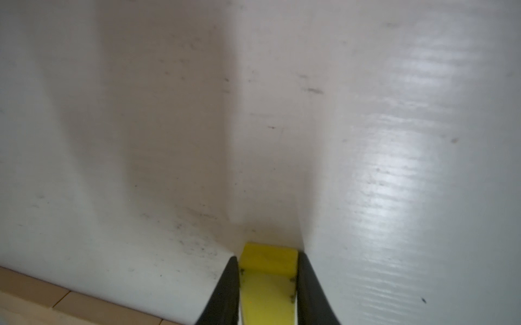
lateral/vertical alignment correction for the yellow block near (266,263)

right by 0.001 metres, then up by 0.007 metres

